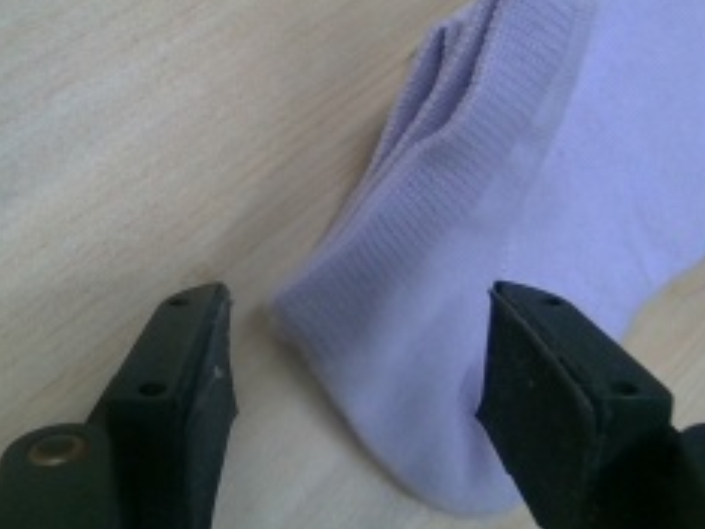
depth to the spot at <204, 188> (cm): 11.6
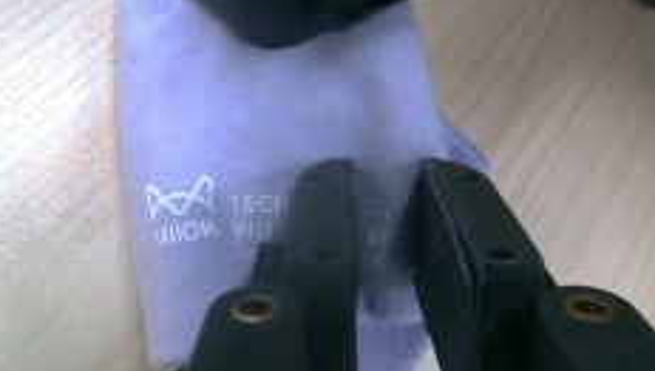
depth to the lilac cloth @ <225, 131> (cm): 9.1
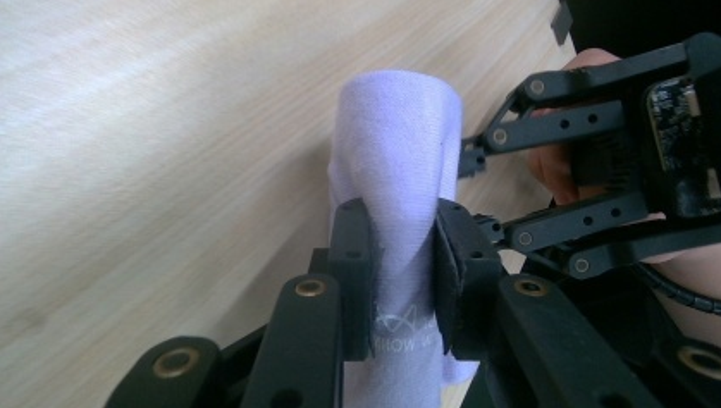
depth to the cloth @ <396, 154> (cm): 9.0
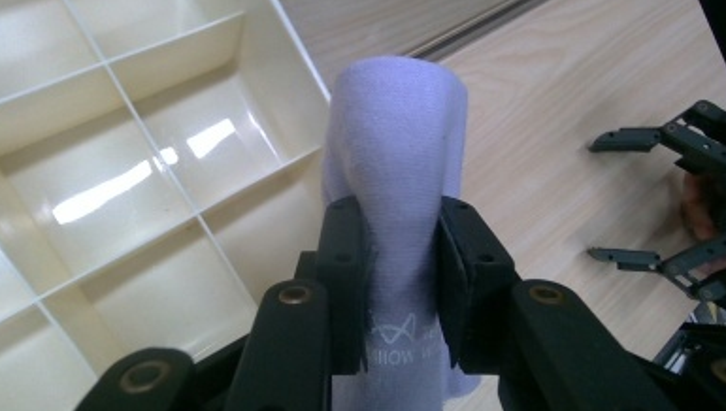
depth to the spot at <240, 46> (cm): 19.2
